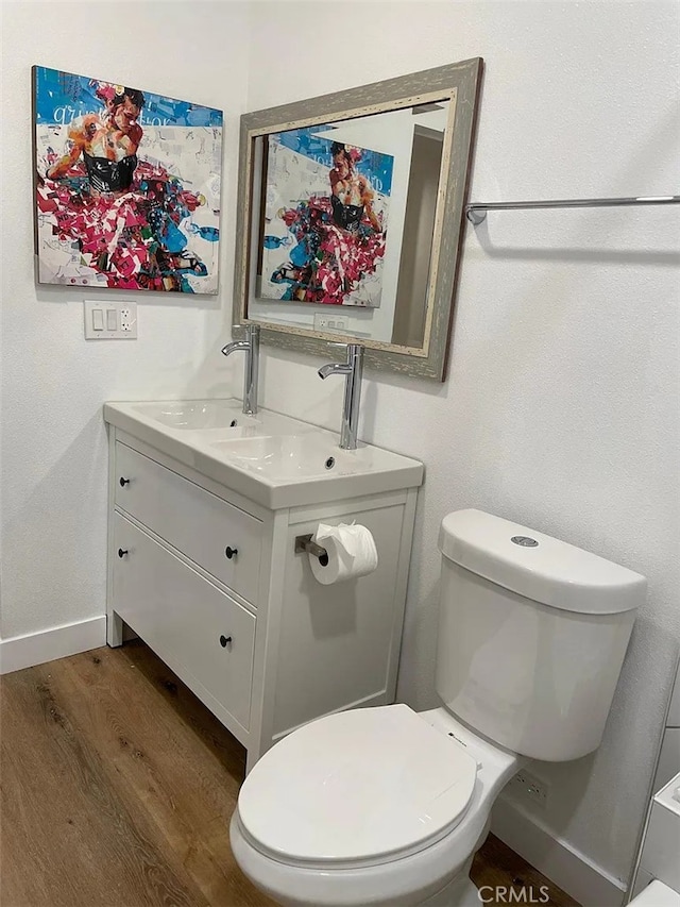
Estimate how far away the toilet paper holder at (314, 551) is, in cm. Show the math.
Endpoints: (295, 539), (328, 557)
Physical span ≈ 8.4 cm
Span in pixels = √((328 − 295)² + (557 − 539)²) = 38 px
Focal length ≈ 700 px
Distance = focal length × physical span / span in pixels = 700 × 8.4 / 38 = 154.7 cm
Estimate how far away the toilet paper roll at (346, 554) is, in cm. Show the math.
Endpoints: (307, 554), (378, 554)
Physical span ≈ 15.4 cm
Span in pixels = 378 − 307 = 71 px
Distance = focal length × physical span / span in pixels = 700 × 15.4 / 71 = 151.8 cm
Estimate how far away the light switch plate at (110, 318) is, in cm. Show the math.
Endpoints: (83, 320), (137, 320)
Physical span ≈ 16.4 cm
Span in pixels = 137 − 83 = 54 px
Distance = focal length × physical span / span in pixels = 700 × 16.4 / 54 = 212.6 cm
